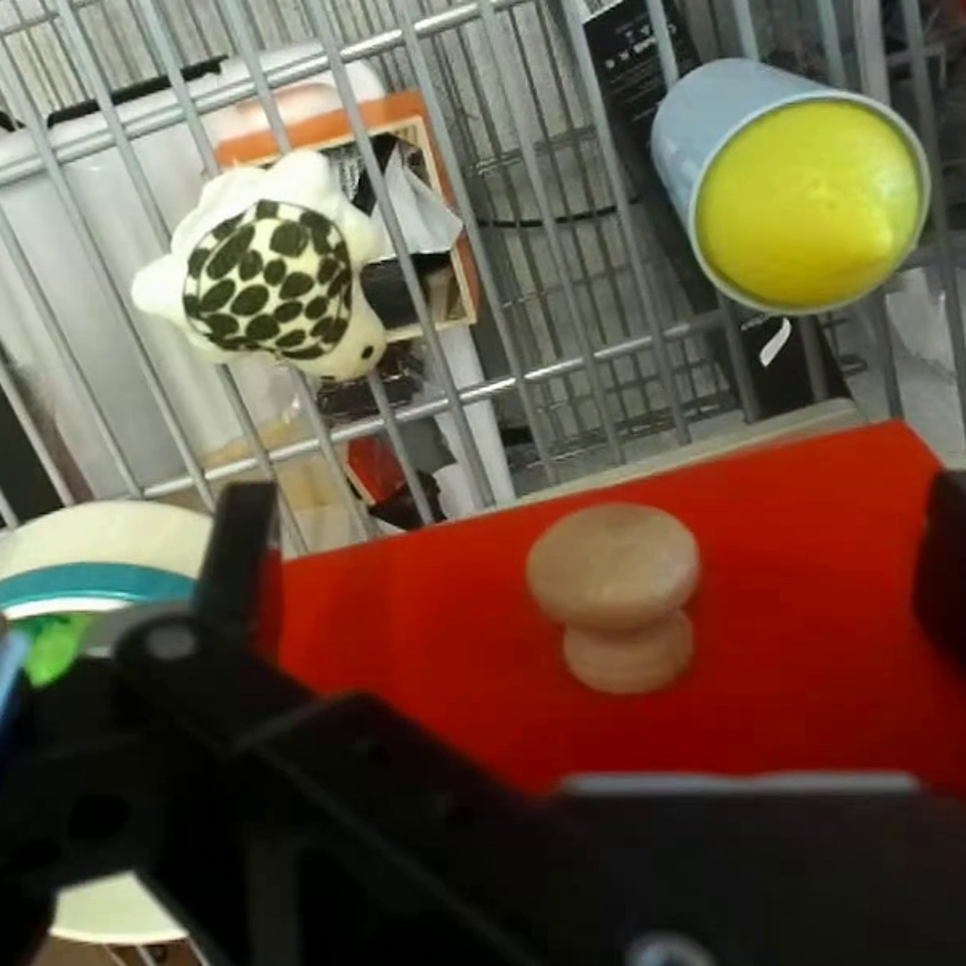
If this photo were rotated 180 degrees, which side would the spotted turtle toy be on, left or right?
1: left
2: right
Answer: 2: right
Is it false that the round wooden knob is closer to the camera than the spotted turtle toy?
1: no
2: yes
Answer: 1: no
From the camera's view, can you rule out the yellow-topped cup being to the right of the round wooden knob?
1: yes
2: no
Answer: 2: no
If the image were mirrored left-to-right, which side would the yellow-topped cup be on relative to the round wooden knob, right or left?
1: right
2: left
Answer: 2: left
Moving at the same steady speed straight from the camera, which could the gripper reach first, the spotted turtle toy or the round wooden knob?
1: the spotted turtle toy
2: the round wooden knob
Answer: 2: the round wooden knob
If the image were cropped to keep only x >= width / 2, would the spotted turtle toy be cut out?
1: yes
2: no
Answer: 1: yes
